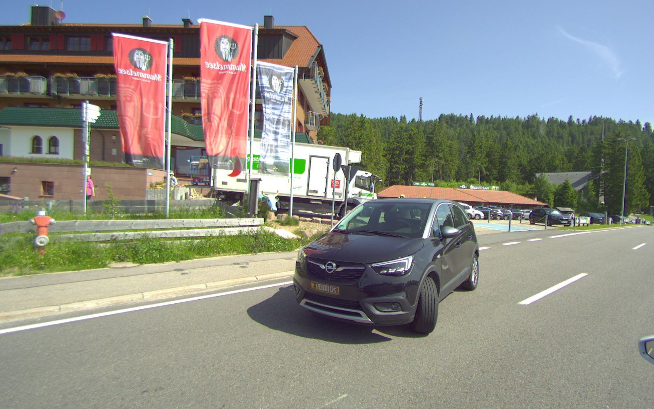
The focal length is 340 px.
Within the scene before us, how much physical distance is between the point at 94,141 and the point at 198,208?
1819 cm

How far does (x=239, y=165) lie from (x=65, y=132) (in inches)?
844

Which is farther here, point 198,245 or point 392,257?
point 198,245

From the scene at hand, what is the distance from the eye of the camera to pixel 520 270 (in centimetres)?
776

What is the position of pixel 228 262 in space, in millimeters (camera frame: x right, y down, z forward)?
(-2206, 1166, 7333)

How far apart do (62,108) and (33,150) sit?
147 inches

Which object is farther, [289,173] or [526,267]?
[289,173]

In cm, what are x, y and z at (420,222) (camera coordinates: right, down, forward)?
(117, 19, 434)

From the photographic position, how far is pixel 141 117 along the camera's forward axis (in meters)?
10.7

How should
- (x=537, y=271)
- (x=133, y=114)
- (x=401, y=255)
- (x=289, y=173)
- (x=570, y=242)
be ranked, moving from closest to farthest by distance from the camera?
(x=401, y=255), (x=537, y=271), (x=133, y=114), (x=289, y=173), (x=570, y=242)

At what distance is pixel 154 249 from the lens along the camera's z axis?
290 inches

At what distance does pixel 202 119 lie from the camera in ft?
30.4

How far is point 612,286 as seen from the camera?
644 cm

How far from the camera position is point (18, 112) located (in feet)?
76.4

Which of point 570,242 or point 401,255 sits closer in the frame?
point 401,255

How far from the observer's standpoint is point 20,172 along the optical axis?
20.5 meters

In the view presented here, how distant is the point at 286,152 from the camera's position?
13.0 metres

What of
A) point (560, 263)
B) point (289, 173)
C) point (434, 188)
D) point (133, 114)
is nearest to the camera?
point (560, 263)

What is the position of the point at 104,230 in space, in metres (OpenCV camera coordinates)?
(-5.57, 0.57, 8.31)

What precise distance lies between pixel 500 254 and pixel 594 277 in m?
2.94

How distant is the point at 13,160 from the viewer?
67.2 feet

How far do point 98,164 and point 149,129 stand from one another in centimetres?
1216

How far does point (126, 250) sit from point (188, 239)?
1.34 m
